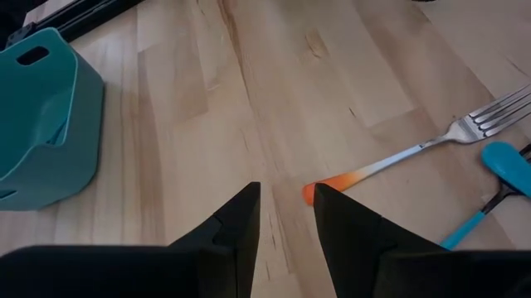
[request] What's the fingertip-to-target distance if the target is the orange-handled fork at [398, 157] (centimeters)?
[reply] 12.9
